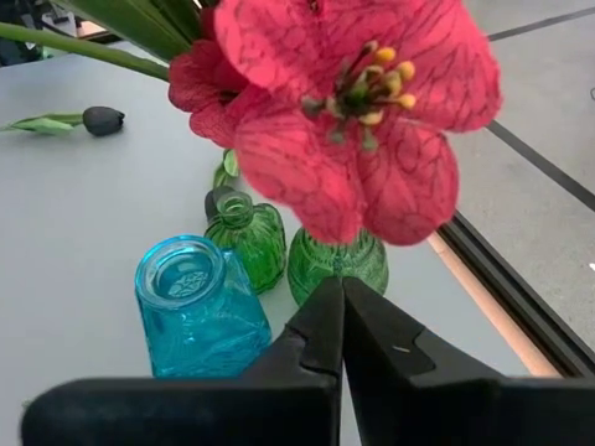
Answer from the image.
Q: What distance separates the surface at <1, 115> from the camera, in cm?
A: The depth is 53.7 cm.
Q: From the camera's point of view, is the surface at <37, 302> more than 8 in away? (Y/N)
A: Y.
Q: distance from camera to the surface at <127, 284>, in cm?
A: Around 35.8 cm.
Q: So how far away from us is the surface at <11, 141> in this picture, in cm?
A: Maybe 50.1 cm.
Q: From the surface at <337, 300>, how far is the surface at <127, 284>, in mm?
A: I'd say 315 mm.
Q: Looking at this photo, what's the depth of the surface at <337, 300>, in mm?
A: The surface at <337, 300> sits about 89 mm away.
